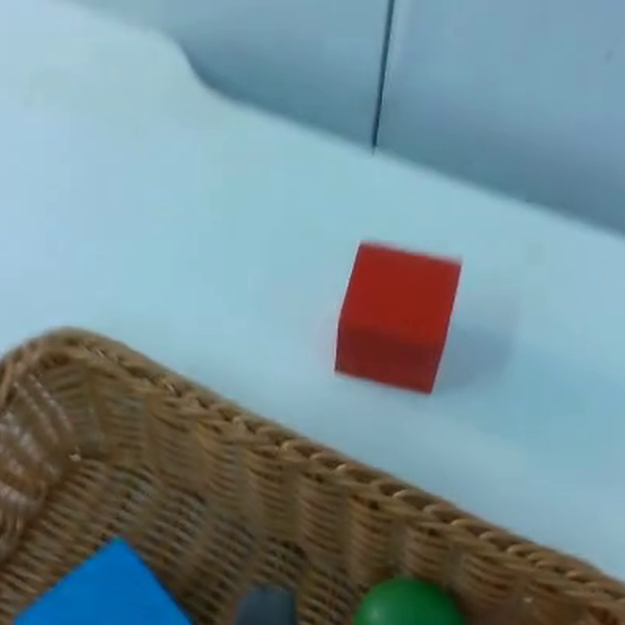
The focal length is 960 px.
### Teleop here, how wide is the red cube so I can set the jaws? I need it in centimeters.
4.8 cm

